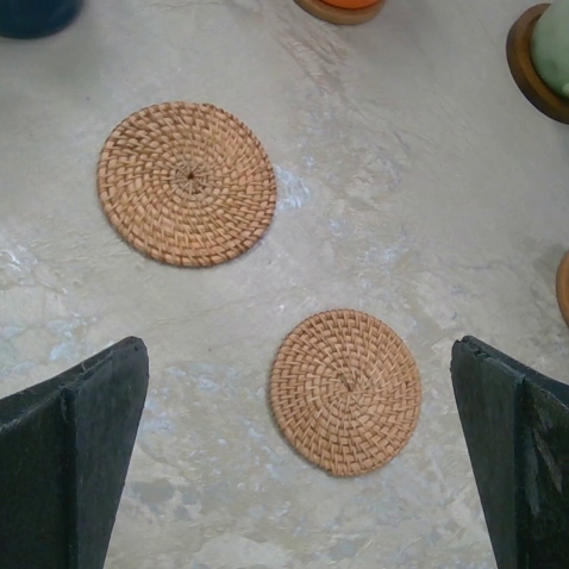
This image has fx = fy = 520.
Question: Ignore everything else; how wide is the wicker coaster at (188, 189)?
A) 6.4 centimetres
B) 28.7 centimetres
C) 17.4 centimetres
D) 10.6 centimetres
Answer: D

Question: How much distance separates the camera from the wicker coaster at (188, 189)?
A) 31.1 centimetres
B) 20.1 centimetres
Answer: A

